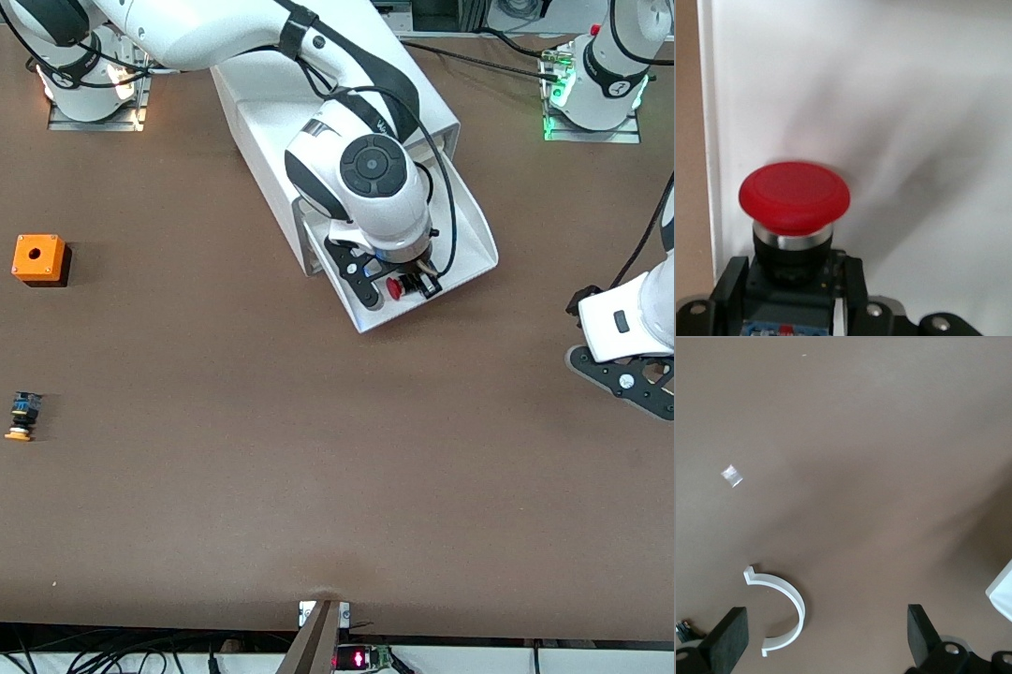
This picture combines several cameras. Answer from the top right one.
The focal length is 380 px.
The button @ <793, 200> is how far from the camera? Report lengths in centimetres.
It's roughly 13.3 cm from the lens.

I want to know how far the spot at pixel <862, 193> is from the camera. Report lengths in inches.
It's 6.4 in away.

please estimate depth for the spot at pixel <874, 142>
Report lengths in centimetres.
It's about 15.2 cm away.

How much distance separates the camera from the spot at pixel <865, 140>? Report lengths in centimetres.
15.2 cm, roughly.

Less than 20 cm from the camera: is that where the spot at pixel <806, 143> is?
yep

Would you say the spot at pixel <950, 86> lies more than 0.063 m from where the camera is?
yep

